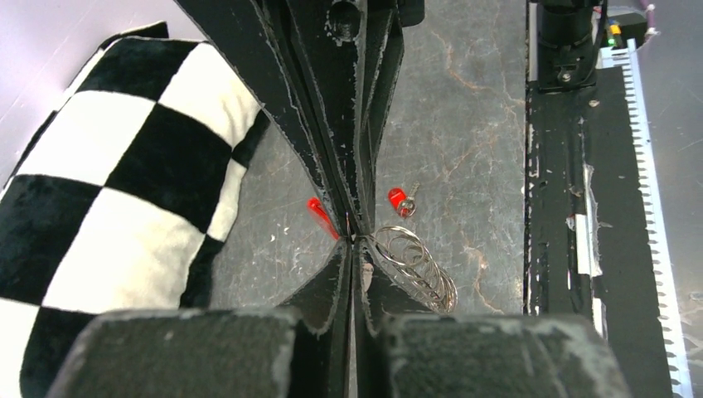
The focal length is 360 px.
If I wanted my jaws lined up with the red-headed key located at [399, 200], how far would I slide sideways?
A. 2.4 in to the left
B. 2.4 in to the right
B.
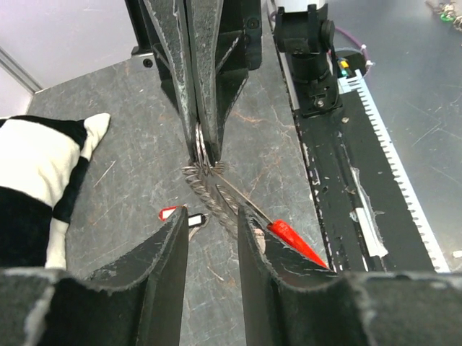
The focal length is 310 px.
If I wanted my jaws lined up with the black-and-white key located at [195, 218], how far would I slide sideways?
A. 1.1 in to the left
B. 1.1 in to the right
A.
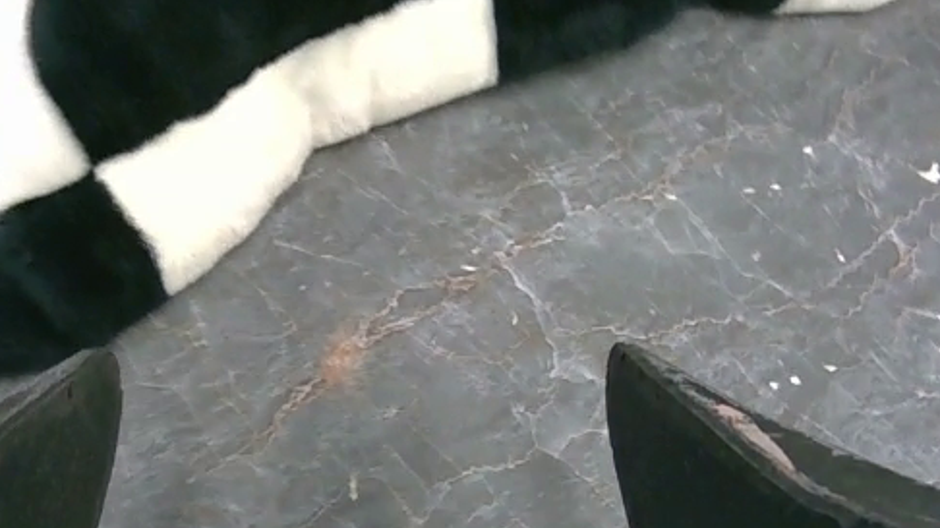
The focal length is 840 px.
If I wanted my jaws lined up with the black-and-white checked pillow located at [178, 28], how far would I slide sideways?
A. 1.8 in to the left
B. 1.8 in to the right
A.
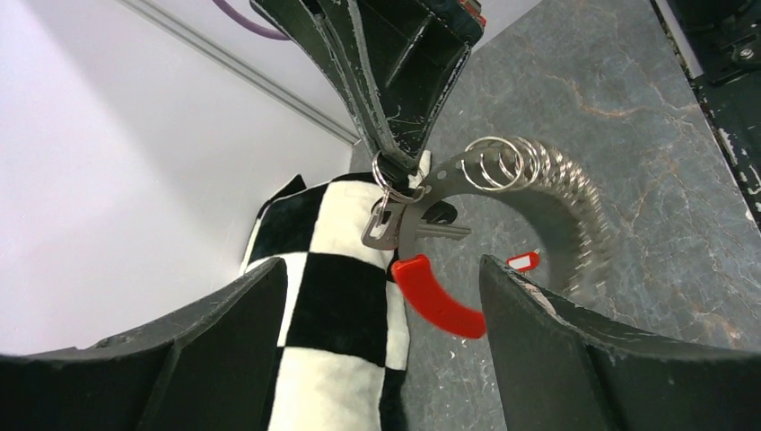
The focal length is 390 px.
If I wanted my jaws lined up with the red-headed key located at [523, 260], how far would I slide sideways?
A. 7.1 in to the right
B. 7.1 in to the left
A.
